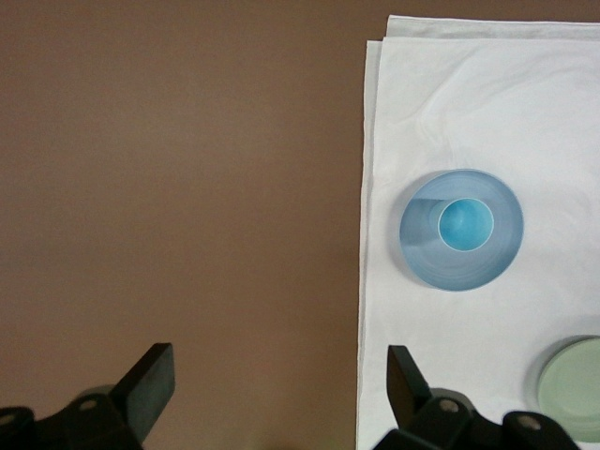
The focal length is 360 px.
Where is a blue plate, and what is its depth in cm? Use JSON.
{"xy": [422, 258], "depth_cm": 59.1}
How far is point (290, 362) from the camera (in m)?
0.644
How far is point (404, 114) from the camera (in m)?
0.561
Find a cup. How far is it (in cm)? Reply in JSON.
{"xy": [467, 225], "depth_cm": 57.4}
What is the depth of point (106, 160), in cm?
58.9
